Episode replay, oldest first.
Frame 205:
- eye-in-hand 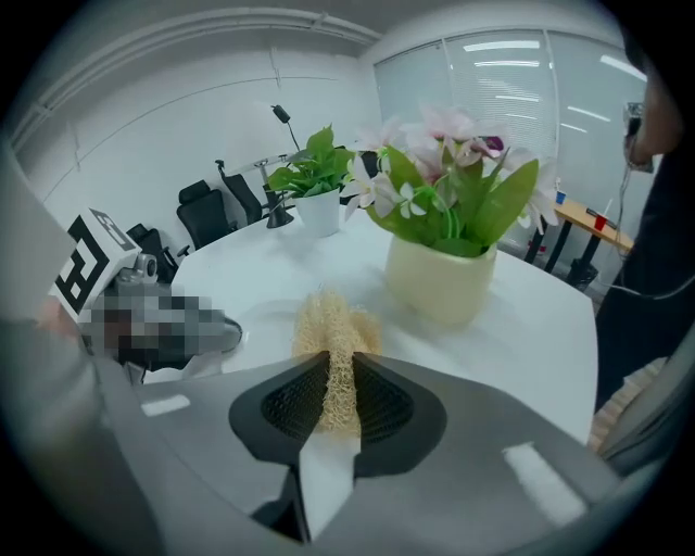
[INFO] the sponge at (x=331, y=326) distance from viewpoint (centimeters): 10.7
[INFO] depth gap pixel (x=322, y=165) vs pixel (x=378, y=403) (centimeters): 21.5
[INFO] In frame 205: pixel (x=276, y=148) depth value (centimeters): 34.1
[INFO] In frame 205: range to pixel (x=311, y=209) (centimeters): 31.6
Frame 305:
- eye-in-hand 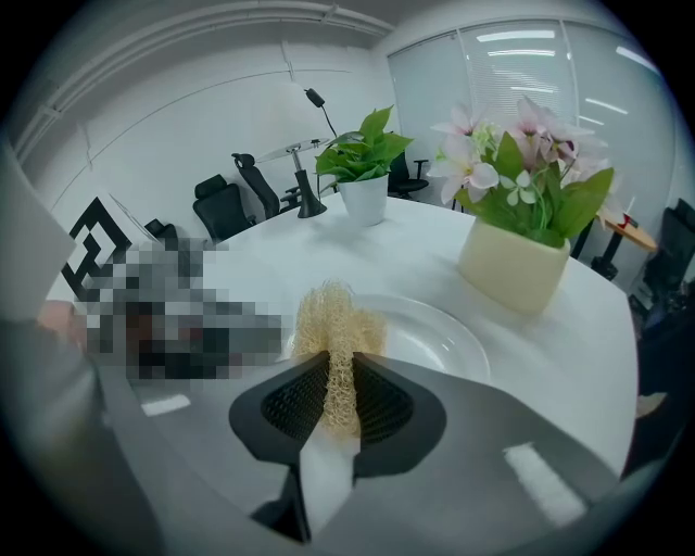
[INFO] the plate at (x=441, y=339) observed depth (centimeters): 12.4
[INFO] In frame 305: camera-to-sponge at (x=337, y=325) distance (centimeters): 10.5
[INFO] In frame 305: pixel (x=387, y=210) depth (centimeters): 38.5
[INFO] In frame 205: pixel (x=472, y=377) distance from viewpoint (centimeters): 10.7
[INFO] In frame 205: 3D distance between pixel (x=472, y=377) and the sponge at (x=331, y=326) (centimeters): 13.1
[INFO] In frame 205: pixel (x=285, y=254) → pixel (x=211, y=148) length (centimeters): 190.5
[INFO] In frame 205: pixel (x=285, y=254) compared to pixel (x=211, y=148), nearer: pixel (x=285, y=254)
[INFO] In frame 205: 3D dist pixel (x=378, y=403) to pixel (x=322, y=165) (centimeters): 35.7
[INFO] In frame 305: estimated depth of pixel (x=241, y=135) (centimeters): 119.1
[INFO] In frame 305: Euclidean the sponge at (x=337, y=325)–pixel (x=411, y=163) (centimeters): 275.2
